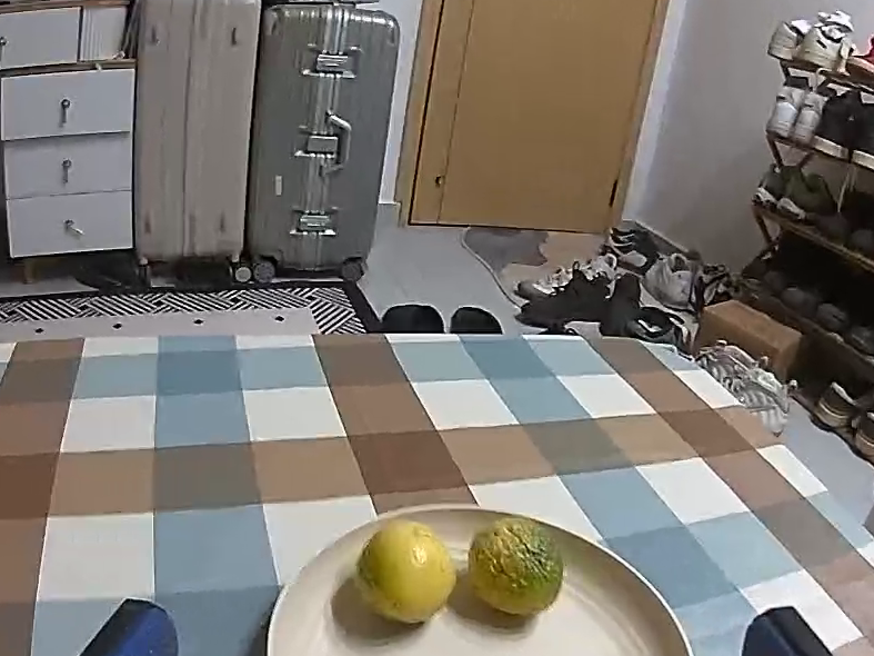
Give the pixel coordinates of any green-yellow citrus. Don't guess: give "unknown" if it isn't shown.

<515, 565>

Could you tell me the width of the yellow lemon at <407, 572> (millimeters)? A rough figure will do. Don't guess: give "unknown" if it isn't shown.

48

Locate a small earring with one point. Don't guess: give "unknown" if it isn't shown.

unknown

